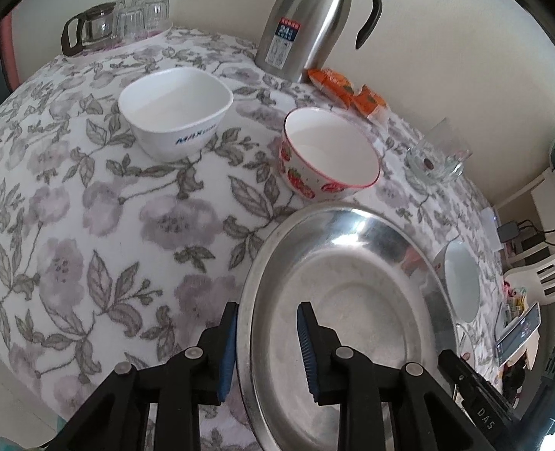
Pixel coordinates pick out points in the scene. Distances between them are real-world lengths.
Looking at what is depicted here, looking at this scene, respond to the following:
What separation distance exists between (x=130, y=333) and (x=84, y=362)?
0.187ft

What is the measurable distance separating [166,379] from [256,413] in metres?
0.049

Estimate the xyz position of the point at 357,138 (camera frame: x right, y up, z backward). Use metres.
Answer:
(0.096, 0.106, -0.259)

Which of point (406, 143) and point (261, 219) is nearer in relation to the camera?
point (261, 219)

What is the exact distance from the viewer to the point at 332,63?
438 mm

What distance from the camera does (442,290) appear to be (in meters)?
0.197

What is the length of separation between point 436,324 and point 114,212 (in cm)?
34.5

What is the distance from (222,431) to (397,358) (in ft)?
0.564

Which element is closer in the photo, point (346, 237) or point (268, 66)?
point (346, 237)

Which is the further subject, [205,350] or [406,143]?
[406,143]

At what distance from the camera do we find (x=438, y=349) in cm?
17.7

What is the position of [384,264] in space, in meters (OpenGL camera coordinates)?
(0.105, -0.036, -0.212)

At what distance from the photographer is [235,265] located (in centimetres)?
20.4

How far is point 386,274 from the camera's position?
0.212 meters

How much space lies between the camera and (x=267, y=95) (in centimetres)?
32.5

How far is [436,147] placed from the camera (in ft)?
1.057

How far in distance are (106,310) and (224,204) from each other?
0.488 ft

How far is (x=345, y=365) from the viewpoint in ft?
0.224

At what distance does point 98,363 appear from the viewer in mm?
127

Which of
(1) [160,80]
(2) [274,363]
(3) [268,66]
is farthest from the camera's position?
(3) [268,66]

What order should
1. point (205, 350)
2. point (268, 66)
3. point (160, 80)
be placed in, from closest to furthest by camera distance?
point (205, 350) → point (160, 80) → point (268, 66)

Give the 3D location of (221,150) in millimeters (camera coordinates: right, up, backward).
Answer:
(-63, 87, -254)

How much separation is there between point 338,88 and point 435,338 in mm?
398
